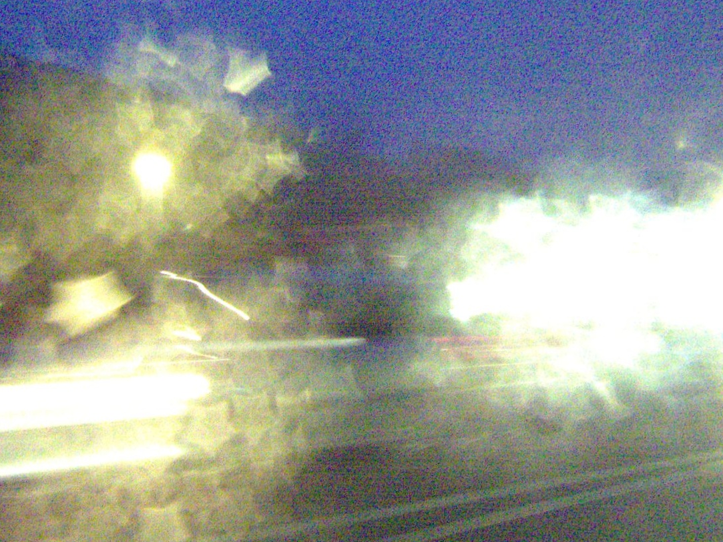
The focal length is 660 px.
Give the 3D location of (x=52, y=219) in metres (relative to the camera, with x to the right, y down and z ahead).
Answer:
(-17.18, -2.79, 34.71)

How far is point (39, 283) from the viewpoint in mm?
38186

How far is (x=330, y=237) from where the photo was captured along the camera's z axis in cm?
4560

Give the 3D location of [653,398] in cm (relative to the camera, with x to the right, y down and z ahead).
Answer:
(333, 143, 813)

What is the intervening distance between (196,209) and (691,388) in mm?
44391

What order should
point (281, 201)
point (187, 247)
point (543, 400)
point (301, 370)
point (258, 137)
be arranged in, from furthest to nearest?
point (187, 247) > point (281, 201) > point (258, 137) > point (543, 400) > point (301, 370)

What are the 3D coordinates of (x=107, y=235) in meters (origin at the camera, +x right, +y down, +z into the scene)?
(-14.89, -2.03, 36.91)

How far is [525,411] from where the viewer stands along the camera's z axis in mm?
5825

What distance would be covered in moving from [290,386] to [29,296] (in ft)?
127

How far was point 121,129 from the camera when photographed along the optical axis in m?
35.7

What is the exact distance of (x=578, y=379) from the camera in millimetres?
6081

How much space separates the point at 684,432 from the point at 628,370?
152 inches

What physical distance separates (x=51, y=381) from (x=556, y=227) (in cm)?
3448

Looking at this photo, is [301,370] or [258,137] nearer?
[301,370]

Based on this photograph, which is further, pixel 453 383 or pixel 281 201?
pixel 281 201

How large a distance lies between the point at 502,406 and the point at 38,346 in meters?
8.25

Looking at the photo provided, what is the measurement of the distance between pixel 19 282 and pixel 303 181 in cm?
1910

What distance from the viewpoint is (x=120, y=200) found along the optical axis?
35202 mm

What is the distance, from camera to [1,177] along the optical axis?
32.4 m

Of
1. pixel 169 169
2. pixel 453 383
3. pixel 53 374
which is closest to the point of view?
pixel 453 383

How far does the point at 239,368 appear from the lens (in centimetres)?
443

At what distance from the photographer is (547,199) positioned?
1504 inches

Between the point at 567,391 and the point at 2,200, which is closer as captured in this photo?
the point at 567,391
